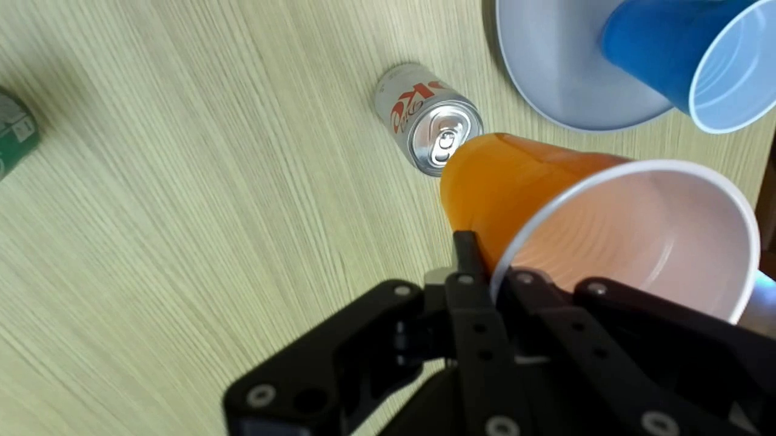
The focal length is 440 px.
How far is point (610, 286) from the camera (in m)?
0.12
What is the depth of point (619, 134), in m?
0.44
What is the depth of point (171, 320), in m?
0.45
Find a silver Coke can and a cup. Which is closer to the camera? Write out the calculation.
Silver Coke can: pixel (418, 115), depth ≈ 28.3 cm
Cup: pixel (508, 181), depth ≈ 15.6 cm
Compare the depths: 15.6 < 28.3
Closer: cup
